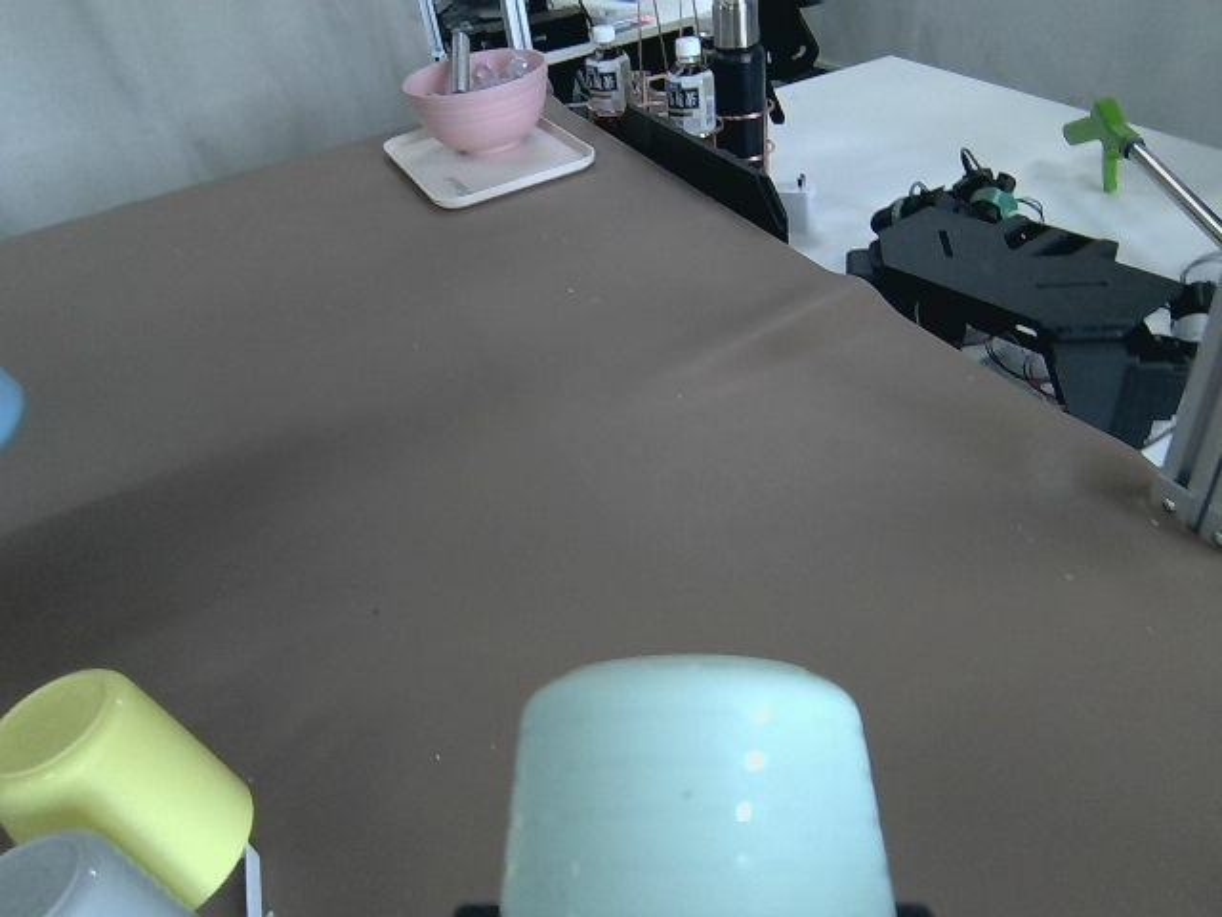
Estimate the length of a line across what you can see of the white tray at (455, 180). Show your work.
Physical size ≈ 25.7 cm
Edge pixels: (403, 170), (592, 156)
Size in the image = √((592 − 403)² + (170 − 156)²) = 190 px
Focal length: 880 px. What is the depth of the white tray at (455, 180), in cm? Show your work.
Distance = focal length × physical size ÷ size in the image = 880 × 25.7 ÷ 190 = 119.0 cm
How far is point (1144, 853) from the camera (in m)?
0.385
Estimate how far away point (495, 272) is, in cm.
92.8
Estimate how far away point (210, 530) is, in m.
0.656
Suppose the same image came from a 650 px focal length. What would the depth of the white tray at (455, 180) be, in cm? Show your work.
Distance = focal length × physical size ÷ size in the image = 650 × 25.7 ÷ 190 = 87.9 cm
